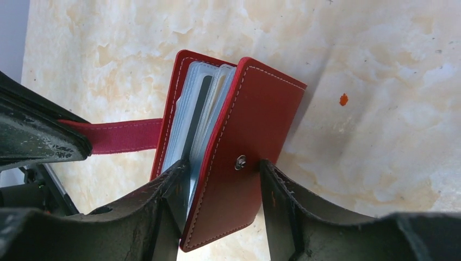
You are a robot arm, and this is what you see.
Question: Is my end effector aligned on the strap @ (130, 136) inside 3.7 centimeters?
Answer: no

